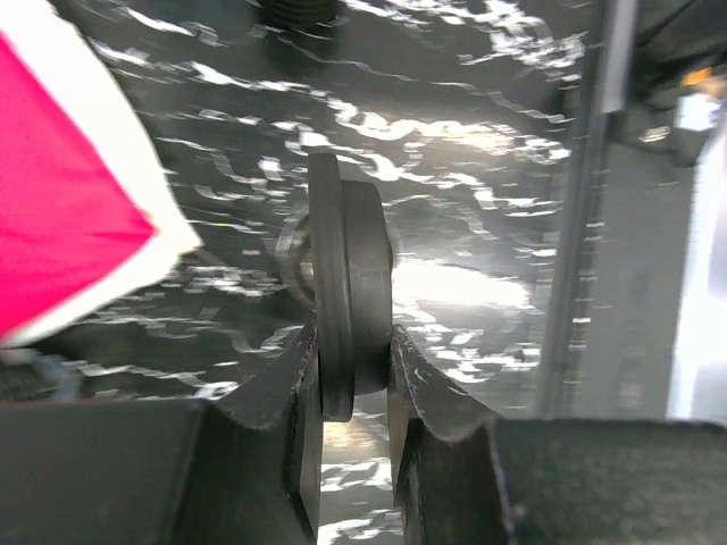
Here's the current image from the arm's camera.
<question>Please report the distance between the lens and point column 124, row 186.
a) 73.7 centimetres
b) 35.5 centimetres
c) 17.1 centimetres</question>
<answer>b</answer>
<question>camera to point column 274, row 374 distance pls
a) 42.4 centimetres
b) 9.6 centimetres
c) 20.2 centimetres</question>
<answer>b</answer>
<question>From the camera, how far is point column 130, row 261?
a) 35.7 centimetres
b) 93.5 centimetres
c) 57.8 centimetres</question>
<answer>a</answer>
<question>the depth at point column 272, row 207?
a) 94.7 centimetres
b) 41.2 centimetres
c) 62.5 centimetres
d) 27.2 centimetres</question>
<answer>b</answer>
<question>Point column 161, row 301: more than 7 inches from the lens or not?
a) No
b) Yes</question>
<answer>b</answer>
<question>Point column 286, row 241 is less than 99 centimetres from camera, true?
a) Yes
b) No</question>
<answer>a</answer>
